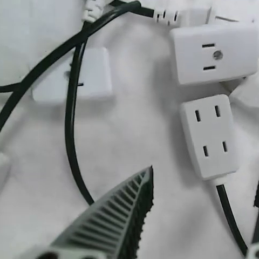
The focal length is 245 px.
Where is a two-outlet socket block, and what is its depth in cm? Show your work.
Pixel: (207, 134)
Opposite edges: (202, 98), (219, 177)
Size in pixels = sqrt((219 - 202)^2 + (177 - 98)^2) = 81 px
Real size: about 4.5 cm
Depth = focal length * real size / size in pixels = 245 * 4.5 / 81 = 13.6 cm
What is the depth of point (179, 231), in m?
0.159
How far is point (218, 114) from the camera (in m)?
0.131
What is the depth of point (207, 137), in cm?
13.2
